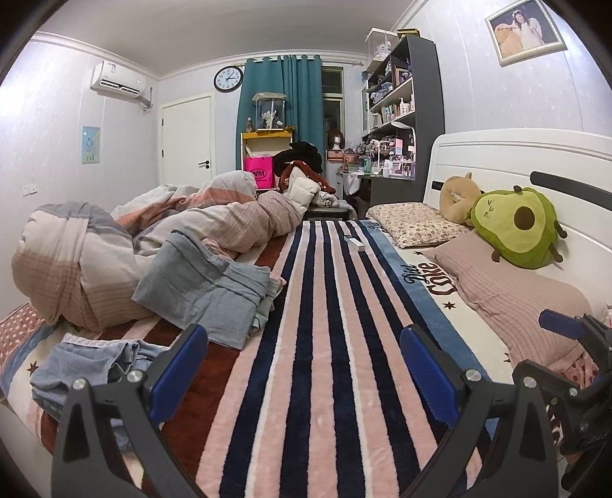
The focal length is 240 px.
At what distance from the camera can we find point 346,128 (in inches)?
108.94

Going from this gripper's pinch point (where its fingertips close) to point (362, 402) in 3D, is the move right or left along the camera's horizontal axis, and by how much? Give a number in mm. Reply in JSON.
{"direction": "right", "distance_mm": 90}

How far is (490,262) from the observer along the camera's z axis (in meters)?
0.58

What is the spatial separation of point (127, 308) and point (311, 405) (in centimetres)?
45.1

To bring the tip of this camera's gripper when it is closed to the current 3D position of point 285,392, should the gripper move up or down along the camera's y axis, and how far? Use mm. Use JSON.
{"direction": "down", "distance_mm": 178}

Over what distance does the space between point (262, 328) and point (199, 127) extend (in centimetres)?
325.8

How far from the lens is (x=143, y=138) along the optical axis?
2377 millimetres

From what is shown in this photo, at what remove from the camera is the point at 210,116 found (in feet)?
8.64

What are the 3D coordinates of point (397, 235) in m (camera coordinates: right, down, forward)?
(0.424, -0.102, 1.002)

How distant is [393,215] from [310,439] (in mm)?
1213

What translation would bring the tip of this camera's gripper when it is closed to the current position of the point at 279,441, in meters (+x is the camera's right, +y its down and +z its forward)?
(-0.032, 0.210, 0.112)

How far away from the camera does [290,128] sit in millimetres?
2548

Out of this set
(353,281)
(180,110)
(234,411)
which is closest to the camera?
(234,411)

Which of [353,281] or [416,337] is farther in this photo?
[353,281]

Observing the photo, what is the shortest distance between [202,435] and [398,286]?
0.62 metres

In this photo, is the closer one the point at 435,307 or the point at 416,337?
the point at 416,337

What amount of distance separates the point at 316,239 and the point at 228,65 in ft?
10.07

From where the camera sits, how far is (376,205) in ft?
5.06

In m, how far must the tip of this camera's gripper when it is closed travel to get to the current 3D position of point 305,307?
0.45

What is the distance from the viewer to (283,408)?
29.8 cm

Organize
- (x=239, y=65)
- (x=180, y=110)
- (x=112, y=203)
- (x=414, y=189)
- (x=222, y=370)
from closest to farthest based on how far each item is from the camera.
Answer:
(x=222, y=370)
(x=414, y=189)
(x=112, y=203)
(x=239, y=65)
(x=180, y=110)

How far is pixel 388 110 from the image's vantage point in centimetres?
189.4

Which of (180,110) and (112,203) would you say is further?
(180,110)

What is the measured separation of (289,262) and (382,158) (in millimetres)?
1871

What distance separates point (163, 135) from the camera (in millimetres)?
2685

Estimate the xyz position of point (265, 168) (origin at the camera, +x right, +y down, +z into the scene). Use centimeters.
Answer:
(-45.8, -107.9, 267.0)

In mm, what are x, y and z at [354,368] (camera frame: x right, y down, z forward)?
(91, 195, 377)
